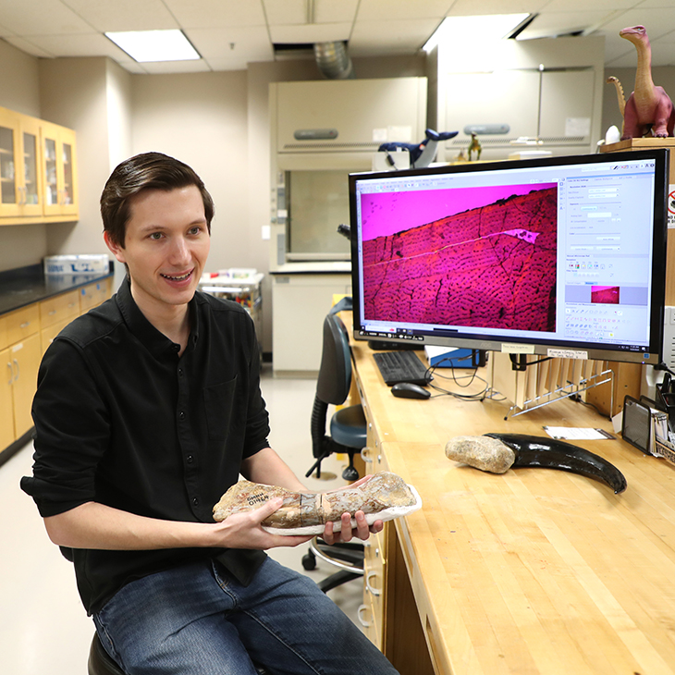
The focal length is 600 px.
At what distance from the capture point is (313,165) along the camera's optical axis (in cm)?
475

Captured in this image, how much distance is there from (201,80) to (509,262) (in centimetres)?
473

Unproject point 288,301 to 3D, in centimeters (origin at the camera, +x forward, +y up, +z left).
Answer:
(483, 29, 39)

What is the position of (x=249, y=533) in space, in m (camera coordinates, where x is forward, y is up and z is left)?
(0.89, -0.29, 0.13)

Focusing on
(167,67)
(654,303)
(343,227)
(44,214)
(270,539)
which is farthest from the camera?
(167,67)

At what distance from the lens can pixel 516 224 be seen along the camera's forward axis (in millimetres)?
1291

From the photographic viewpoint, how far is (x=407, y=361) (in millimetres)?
1934

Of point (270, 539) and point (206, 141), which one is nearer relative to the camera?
point (270, 539)

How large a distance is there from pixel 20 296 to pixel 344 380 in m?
2.45

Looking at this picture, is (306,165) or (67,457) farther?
(306,165)

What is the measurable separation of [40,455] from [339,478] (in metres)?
2.14

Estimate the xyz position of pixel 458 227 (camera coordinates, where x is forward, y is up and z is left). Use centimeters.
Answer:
(138, 25, -28)

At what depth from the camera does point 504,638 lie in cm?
66

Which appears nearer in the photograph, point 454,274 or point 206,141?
point 454,274

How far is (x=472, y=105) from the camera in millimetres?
4445

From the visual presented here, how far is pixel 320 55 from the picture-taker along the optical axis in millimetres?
4508

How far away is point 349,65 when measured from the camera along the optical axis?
4785mm

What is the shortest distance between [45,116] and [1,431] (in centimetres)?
292

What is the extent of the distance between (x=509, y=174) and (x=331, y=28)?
11.0 feet

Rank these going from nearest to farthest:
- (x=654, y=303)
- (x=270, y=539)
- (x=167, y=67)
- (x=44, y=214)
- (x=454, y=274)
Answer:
1. (x=270, y=539)
2. (x=654, y=303)
3. (x=454, y=274)
4. (x=44, y=214)
5. (x=167, y=67)

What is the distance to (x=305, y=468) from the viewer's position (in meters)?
3.13

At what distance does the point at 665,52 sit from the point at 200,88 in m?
3.83

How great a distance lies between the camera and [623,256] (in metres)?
1.17
